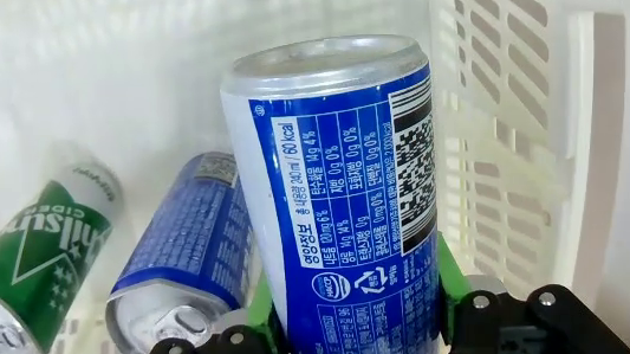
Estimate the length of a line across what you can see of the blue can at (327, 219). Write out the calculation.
True size ~ 4.5 cm
Edges: (252, 222), (436, 215)
Size in the image = sqrt((436 - 252)**2 + (222 - 215)**2) = 184 px
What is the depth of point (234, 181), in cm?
20.8
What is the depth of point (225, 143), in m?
0.243
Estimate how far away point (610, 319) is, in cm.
10.4
